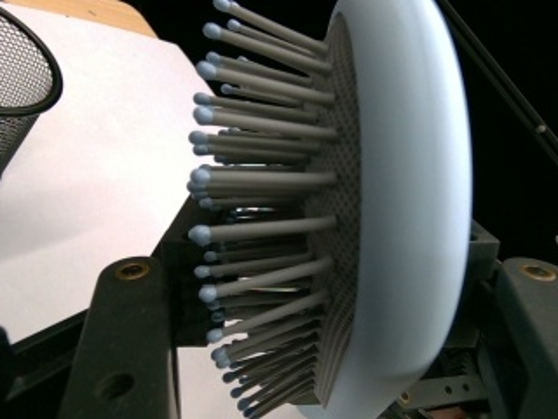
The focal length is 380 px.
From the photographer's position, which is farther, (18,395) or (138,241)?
(138,241)

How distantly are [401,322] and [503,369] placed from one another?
0.091 feet

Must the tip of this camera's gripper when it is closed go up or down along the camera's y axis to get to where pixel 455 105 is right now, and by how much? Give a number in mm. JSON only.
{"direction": "up", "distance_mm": 18}

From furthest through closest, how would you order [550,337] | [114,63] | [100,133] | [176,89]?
1. [176,89]
2. [114,63]
3. [100,133]
4. [550,337]

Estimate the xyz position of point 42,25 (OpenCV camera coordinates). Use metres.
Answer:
(-0.244, -0.190, 0.394)

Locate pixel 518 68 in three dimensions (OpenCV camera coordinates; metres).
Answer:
(0.568, -0.333, 0.874)

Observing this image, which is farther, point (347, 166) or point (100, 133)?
point (100, 133)

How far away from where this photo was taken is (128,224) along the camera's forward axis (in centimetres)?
33.5

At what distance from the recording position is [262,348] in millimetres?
83

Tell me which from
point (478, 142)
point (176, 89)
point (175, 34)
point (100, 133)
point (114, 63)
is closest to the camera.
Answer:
point (100, 133)

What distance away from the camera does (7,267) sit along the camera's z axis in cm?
24.5

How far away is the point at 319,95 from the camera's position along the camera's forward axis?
3.05 inches

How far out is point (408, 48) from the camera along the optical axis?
0.06 metres

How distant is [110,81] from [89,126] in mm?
88

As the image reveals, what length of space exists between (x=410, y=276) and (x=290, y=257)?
0.03 metres

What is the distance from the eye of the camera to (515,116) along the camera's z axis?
897 mm

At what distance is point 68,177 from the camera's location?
12.44 inches

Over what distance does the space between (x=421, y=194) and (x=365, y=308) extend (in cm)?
2.1

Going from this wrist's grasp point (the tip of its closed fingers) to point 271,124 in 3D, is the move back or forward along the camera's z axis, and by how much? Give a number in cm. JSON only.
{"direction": "back", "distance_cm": 3.2}

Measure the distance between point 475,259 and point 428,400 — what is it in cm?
9.6

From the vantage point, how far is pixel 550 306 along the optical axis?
64 mm

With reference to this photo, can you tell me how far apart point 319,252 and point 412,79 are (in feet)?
0.13

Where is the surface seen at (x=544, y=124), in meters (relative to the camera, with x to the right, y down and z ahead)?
(0.622, -0.198, 0.862)

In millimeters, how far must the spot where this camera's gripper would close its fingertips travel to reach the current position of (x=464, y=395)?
110

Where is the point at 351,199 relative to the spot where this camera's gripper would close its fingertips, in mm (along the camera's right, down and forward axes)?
(1, -4, -41)

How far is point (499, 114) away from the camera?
917 mm

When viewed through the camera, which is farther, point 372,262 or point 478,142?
point 478,142
